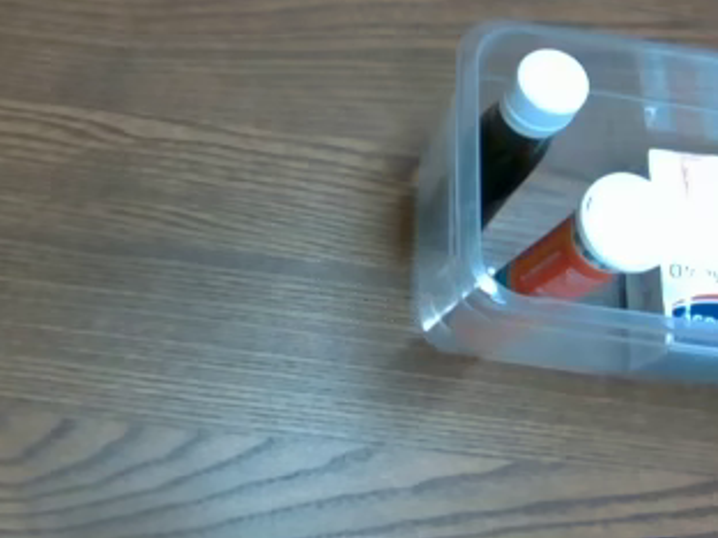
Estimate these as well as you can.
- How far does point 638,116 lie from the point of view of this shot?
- ~38.8cm.
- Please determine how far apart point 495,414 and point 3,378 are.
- ~23.6cm.
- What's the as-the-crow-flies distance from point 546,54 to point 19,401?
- ~27.0cm.
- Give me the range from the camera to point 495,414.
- ~37.6cm.
